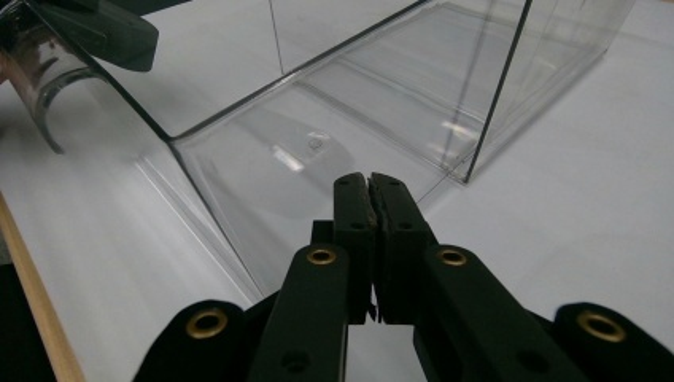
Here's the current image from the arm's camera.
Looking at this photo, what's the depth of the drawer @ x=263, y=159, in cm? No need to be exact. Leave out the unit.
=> 20
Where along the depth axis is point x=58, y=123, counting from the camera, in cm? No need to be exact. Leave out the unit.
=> 23
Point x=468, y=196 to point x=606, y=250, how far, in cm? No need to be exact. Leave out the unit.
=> 6
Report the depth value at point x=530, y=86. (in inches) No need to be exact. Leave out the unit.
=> 8
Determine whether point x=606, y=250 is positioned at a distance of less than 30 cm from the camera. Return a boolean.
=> true
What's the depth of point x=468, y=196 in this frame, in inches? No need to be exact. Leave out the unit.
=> 7
